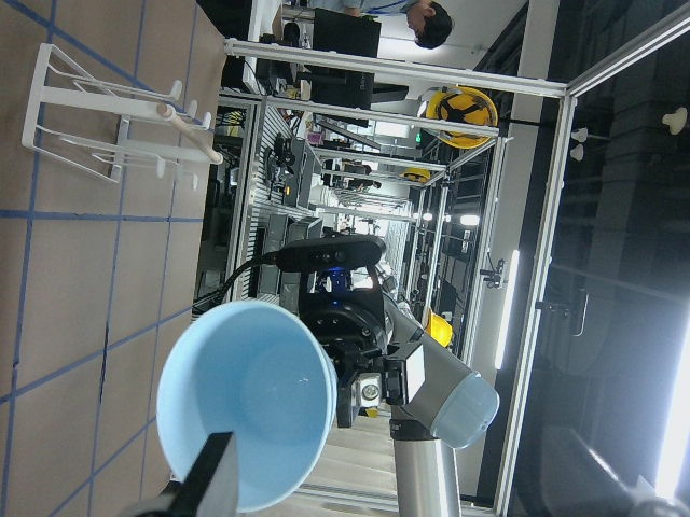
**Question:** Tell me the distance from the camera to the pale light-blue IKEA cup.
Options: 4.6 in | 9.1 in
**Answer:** 9.1 in

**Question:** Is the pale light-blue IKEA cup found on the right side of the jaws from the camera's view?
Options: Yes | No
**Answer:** No

